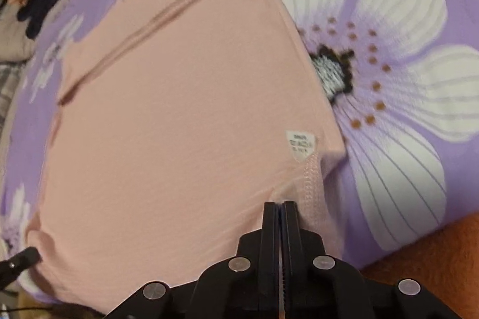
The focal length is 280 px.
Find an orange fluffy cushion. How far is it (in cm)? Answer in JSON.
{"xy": [457, 258], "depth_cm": 13.7}
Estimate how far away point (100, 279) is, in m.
0.18
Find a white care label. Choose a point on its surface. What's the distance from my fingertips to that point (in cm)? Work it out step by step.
Where the fingertips would meet: pixel (279, 215), depth ≈ 12.9 cm
White care label: pixel (302, 143), depth ≈ 16.0 cm
Forward = object depth - fingertip depth = 16.0 - 12.9 = 3.1 cm
Right of the fingertips ≈ 1.4 cm
Down from the fingertips ≈ -3.4 cm
Total distance = √(forward² + right² + down²) = √(3.1² + 1.4² + (-3.4)²) = 4.8 cm
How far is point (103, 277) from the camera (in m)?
0.18
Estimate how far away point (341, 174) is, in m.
0.15
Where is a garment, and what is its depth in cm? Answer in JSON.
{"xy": [171, 109], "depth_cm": 22.0}
